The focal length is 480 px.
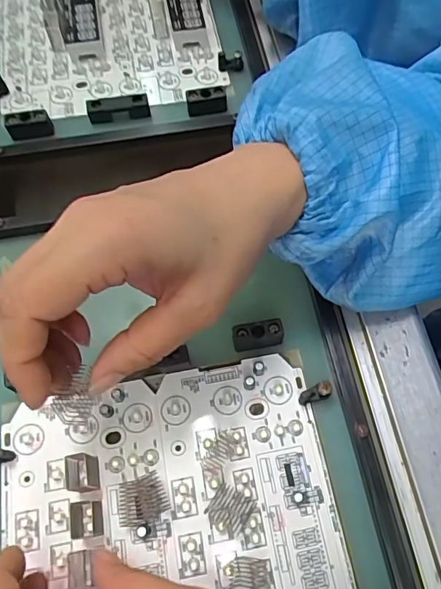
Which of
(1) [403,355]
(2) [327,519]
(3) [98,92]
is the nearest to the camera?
(2) [327,519]

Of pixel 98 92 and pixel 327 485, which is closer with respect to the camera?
pixel 327 485

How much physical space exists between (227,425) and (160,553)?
0.244ft

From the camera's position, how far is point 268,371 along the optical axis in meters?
0.289

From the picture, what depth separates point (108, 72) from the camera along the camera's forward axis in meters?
0.406

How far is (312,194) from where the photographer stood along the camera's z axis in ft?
0.742

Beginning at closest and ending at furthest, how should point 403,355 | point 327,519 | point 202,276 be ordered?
point 202,276
point 327,519
point 403,355

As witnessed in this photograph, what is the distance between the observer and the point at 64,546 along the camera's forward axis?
253 mm

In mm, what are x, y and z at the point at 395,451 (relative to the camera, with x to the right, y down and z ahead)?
(99, 88, 261)

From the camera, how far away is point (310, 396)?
0.276m

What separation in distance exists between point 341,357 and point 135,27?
334 millimetres

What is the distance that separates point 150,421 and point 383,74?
0.832 ft

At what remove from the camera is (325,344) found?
0.954 ft

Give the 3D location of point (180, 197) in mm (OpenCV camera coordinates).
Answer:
(-16, -39, 201)

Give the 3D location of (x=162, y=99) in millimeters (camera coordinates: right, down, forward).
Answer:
(-45, -156, 401)

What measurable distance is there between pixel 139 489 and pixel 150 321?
11.0 centimetres

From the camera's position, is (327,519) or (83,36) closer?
(327,519)

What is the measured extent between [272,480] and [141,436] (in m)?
0.078

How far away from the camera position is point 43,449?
0.905 feet

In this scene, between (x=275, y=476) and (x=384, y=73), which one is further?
(x=384, y=73)

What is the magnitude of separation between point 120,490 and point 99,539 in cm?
2.6

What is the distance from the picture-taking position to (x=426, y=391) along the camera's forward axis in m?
0.271

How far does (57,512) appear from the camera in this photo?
261 millimetres
